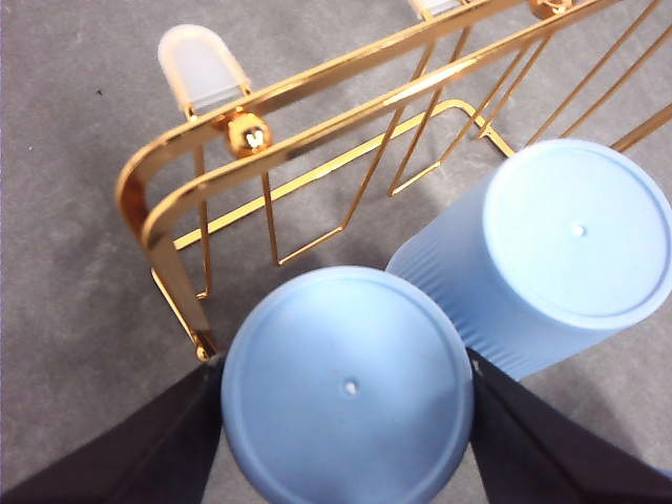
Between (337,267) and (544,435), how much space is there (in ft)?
0.188

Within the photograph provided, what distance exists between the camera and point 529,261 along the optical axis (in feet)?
0.422

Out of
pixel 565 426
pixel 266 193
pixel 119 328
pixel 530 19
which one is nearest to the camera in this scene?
pixel 565 426

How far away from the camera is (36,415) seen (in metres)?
0.224

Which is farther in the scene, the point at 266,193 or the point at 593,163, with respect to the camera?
the point at 266,193

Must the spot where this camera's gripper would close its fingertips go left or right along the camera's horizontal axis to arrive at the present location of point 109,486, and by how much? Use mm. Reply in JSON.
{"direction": "left", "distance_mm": 36}

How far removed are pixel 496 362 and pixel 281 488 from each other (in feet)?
0.305

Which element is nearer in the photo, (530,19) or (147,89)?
(147,89)

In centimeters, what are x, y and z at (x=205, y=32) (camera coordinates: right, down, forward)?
(-4.0, -6.4, 14.0)

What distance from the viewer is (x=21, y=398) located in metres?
0.226

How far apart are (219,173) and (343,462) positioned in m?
0.065

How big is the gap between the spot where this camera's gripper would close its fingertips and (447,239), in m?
0.056

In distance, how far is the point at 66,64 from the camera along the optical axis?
0.962 feet

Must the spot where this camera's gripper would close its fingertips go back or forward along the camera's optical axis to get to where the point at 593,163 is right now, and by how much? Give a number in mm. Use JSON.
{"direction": "forward", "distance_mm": 19}

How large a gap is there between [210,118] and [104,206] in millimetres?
204

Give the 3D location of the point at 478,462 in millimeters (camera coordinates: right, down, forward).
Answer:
(30, 48, 108)

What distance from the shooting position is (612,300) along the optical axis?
0.127 metres

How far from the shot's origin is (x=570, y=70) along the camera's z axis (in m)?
0.368

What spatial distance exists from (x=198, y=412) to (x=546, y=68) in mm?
365

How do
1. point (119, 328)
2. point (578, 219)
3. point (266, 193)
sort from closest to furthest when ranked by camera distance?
point (578, 219) → point (266, 193) → point (119, 328)

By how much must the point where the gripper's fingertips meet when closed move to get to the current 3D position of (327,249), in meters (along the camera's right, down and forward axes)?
(-0.011, -0.032, 0.156)

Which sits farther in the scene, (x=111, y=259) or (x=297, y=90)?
(x=111, y=259)

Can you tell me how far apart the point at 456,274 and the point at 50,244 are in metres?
0.217

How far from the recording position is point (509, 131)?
33.6cm

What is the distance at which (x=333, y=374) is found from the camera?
0.107 m

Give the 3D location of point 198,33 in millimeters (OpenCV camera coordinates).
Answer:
(-42, -63, 138)

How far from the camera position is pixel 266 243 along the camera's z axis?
0.274m
